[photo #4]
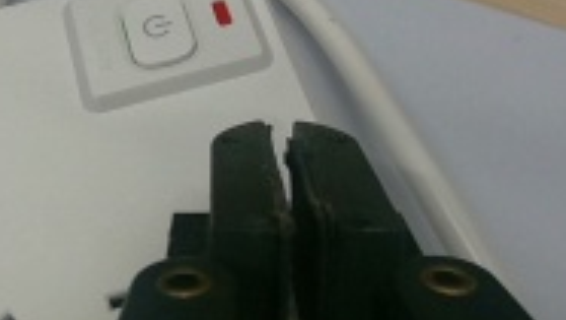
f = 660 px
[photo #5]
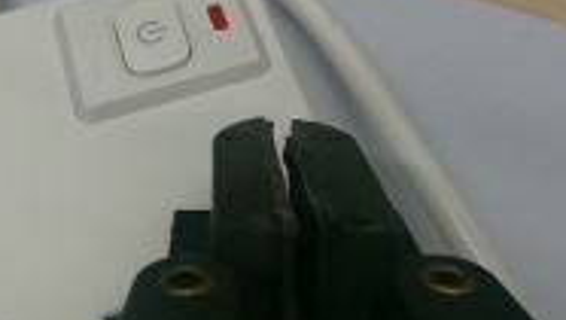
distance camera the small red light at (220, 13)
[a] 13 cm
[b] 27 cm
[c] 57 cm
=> a
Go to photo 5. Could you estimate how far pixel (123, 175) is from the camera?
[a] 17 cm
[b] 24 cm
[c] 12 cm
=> c
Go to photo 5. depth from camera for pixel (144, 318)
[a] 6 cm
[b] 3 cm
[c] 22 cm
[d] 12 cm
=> a
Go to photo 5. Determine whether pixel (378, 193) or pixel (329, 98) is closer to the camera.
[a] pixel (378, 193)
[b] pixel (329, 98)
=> a
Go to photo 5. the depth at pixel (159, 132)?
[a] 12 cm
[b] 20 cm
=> a
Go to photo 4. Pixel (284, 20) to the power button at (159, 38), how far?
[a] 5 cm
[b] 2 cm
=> a
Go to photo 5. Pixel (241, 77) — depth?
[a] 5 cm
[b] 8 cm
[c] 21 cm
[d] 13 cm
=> d
